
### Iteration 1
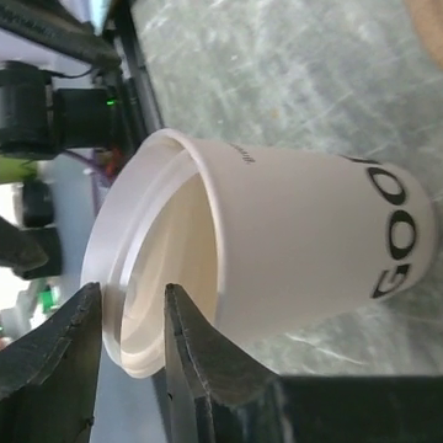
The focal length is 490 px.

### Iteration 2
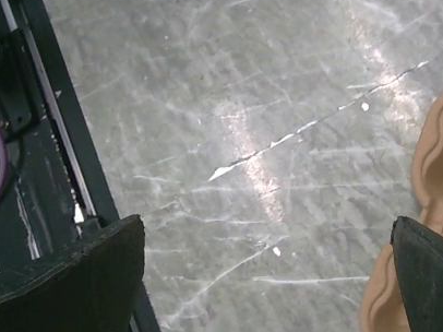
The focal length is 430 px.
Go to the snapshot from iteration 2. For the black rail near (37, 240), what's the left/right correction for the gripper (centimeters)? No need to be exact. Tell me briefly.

For the black rail near (37, 240): 25 cm to the left.

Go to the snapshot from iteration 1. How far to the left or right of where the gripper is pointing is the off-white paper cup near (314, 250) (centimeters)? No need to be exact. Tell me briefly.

Maybe 6 cm to the right.

